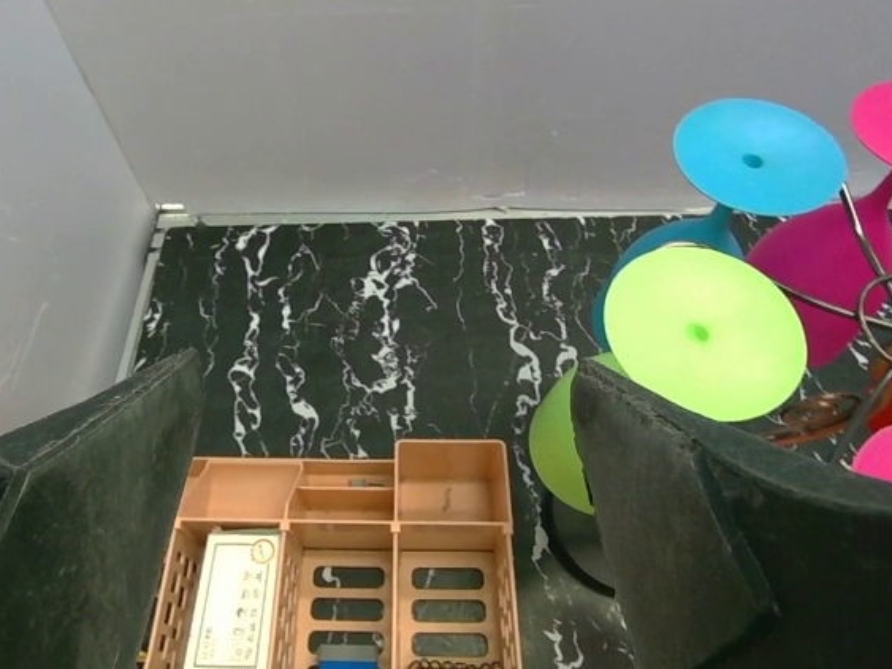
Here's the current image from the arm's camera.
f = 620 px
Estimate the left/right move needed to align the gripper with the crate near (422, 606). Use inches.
It comes to 1.0 in right.
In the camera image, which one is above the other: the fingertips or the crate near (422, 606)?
In the camera image, the fingertips are above the crate near (422, 606).
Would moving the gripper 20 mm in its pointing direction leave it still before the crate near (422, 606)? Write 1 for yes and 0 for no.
1
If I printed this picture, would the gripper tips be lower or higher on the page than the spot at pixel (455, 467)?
In the picture, the gripper tips appear higher than the spot at pixel (455, 467).
